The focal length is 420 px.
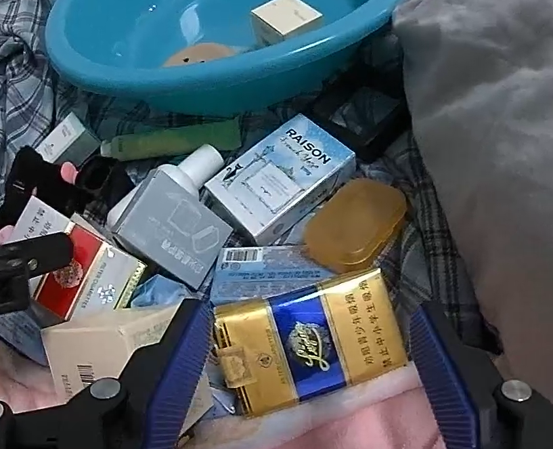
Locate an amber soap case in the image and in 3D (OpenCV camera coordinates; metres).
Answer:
(355,226), at (0.044, 0.001, 0.231)

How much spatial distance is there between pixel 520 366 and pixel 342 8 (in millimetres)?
372

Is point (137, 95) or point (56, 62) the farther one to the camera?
point (56, 62)

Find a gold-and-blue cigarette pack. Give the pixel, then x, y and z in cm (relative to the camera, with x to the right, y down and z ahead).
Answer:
(308, 345), at (1.4, 5.7, 19.0)

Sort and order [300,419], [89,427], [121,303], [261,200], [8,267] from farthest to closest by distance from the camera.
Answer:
[261,200] > [121,303] > [300,419] > [8,267] > [89,427]

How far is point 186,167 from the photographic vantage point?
27.7 centimetres

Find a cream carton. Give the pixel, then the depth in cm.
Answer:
(105, 351), 16.0 cm

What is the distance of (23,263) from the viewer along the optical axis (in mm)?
145

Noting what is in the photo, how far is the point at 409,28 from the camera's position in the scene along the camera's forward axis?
21.5cm

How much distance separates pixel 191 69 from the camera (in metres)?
0.235

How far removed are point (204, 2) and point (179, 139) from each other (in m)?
0.221

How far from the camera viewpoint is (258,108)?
1.065 ft

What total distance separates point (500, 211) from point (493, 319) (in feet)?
0.182

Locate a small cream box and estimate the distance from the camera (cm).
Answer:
(285, 17), 31.6 cm

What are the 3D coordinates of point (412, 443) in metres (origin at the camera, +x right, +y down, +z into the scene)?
(0.063, 0.106, 0.173)

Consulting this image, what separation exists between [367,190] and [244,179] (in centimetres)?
8.0

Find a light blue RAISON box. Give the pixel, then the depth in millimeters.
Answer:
(281, 175), 265 millimeters

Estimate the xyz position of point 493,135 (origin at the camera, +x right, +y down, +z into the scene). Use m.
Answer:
(0.086, -0.035, 0.146)

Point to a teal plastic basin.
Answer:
(105,67)

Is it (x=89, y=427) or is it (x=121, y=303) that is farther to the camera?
(x=121, y=303)

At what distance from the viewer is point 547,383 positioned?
11.5 centimetres

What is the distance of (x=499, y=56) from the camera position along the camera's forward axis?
15.4cm

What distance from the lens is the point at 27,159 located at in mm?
260
